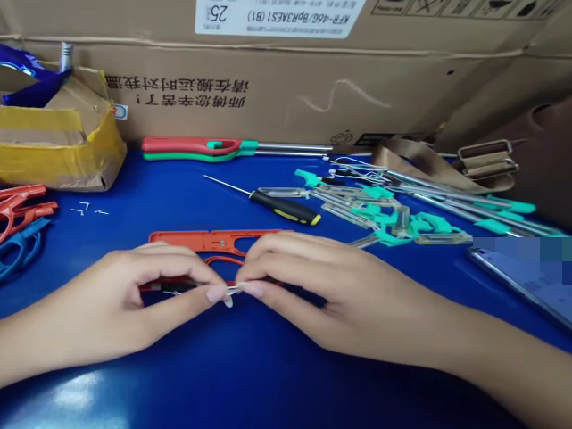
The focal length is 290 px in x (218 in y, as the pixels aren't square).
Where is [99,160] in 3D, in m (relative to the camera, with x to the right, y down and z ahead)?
(-0.184, -0.073, 0.245)

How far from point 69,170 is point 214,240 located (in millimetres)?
175

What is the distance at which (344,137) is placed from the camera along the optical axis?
448 mm

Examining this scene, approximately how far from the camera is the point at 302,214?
331mm

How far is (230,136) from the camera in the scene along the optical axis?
38.2cm

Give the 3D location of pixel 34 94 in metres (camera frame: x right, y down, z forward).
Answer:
(-0.196, -0.129, 0.174)

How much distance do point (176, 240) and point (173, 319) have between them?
0.424ft

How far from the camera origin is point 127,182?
0.309 metres

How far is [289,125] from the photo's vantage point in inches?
15.52

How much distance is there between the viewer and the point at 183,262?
0.181 m

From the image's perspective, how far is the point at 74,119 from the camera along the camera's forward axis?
0.183 metres

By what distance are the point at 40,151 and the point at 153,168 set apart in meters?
0.148

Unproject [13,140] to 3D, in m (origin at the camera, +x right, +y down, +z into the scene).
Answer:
(-0.229, -0.084, 0.184)

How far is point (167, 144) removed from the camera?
33.8 centimetres

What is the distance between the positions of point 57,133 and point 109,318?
0.652ft

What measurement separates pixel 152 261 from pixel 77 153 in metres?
0.162

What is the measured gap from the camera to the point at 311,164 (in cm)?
44.9
